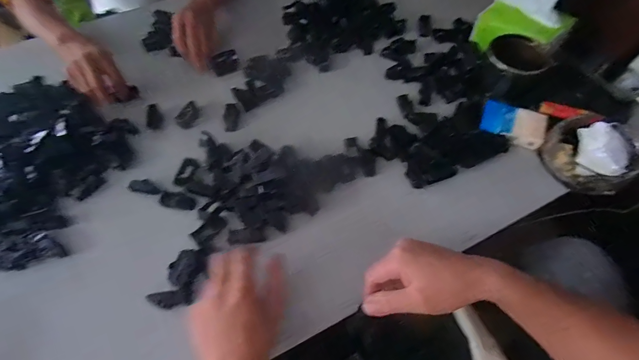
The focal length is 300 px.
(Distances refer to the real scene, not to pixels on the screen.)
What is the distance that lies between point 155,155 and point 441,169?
447mm

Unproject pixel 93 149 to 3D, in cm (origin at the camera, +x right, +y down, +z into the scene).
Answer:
(-35.3, -4.8, 47.5)

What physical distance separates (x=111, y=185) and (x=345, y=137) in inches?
14.51

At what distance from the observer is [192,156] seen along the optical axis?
1.583 feet

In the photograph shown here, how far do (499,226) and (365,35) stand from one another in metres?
0.428

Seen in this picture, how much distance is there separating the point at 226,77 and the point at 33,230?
1.236 ft

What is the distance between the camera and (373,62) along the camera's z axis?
0.581 m

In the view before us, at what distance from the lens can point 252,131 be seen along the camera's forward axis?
1.723 ft

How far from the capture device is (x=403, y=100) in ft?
1.734

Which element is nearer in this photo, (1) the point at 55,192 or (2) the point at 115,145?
(1) the point at 55,192

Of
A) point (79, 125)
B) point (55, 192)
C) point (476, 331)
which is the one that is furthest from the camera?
point (79, 125)

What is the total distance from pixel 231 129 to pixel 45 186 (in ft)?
0.904

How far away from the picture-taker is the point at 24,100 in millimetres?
524

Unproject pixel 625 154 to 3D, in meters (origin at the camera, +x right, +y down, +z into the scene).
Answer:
(0.415, -0.034, 0.412)

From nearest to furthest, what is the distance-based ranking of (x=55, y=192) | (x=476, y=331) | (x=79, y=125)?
(x=476, y=331) < (x=55, y=192) < (x=79, y=125)

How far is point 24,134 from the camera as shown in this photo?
0.476 meters

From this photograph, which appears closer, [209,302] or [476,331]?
[209,302]

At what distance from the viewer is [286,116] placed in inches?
21.75

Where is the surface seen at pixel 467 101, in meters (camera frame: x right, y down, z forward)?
(0.250, -0.133, 0.515)

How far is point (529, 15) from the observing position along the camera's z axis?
51.8 centimetres

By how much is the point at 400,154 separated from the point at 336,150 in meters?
0.099

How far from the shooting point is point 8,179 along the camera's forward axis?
1.459 feet

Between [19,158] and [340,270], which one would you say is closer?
[340,270]
